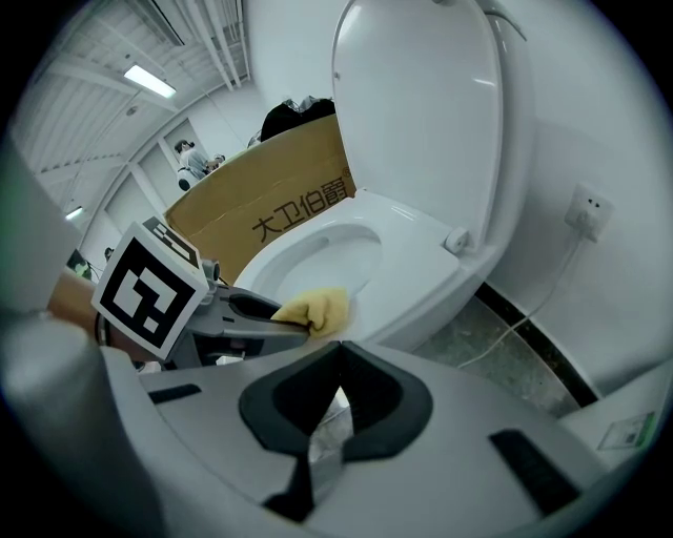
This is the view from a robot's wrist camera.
- I'd like the distance from the camera to the cloth at (317,308).
- 16.5 cm
- Quick sanity check: the spot at pixel (306,174) more than 30 cm out from the camera? True or false?
- true
- Let me know the depth of the spot at pixel (299,236).
- 40.0 cm
- Between the spot at pixel (262,189) and the spot at pixel (229,268), which is at greater depth?
- the spot at pixel (229,268)
